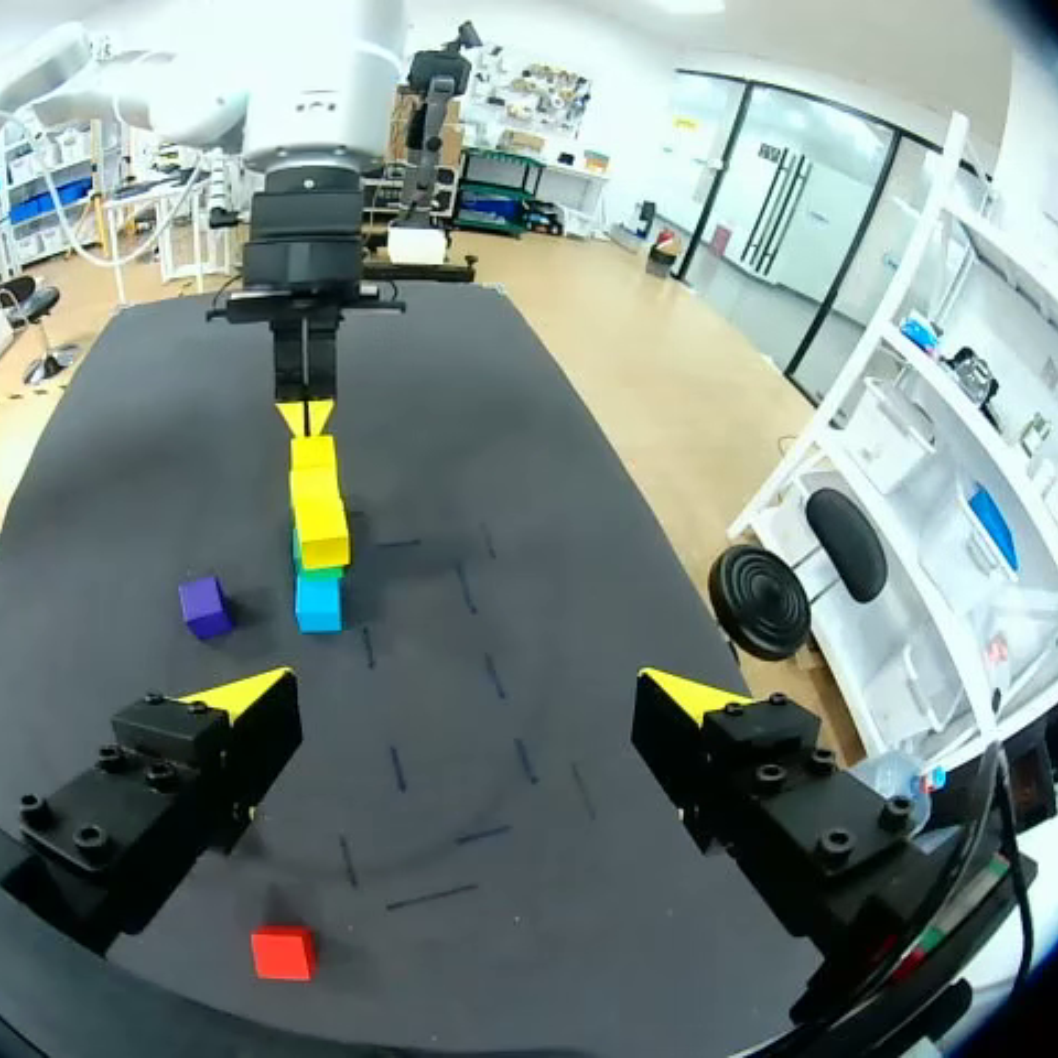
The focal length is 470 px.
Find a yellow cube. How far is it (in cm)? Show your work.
Position in the image: (320, 516)
Endpoints: (317, 496), (327, 566)
Size in the image = √((327 − 317)² + (566 − 496)²) = 71 px
Physical size ≈ 4.4 cm
Depth = focal length × physical size / size in the image = 470 × 4.4 / 71 = 29.1 cm
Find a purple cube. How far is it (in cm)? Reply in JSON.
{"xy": [201, 600], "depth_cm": 27.5}
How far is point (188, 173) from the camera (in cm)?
128.9
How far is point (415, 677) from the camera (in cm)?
30.8
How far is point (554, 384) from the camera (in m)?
0.58
